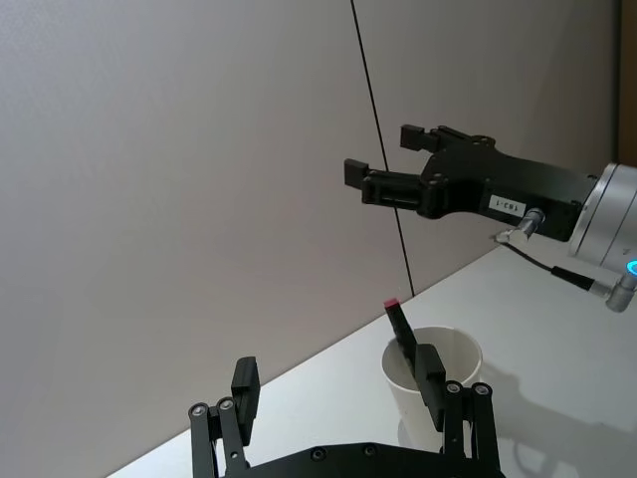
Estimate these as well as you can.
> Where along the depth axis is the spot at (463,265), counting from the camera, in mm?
677 mm
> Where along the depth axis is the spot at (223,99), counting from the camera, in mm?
436 mm
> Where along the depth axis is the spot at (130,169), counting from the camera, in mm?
408 mm
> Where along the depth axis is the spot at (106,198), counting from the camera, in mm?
404 mm
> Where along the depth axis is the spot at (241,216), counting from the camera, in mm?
475 mm
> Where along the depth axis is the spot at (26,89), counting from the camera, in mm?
355 mm
